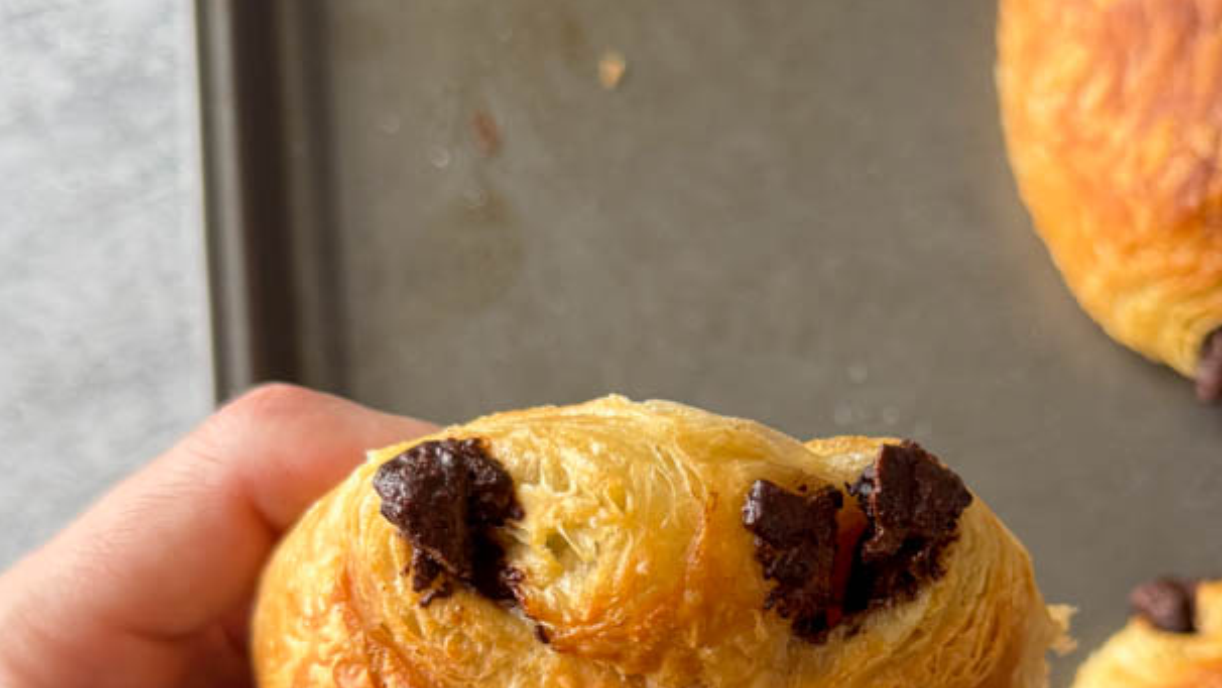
What's the grasp width for the melted chocolate chunk at [450, 517]? No need to be exact. 13 millimetres.
Please report the distance between the lens and the melted chocolate chunk at [450, 517]. No need to be exact. 275 millimetres.
